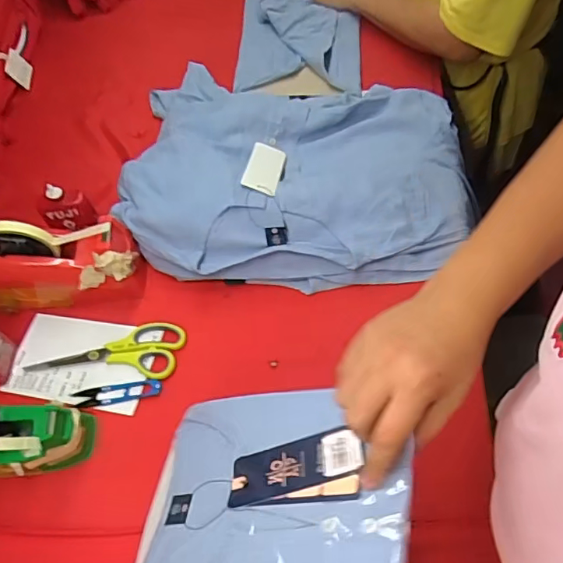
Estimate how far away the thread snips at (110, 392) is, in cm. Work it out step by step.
Edges: (73, 401), (162, 386)
Physical size ≈ 10.7 cm
Apparent size = √((162 − 73)² + (401 − 386)²) = 90 px
Focal length ≈ 520 px
Distance = focal length × physical size / apparent size = 520 × 10.7 / 90 = 61.8 cm
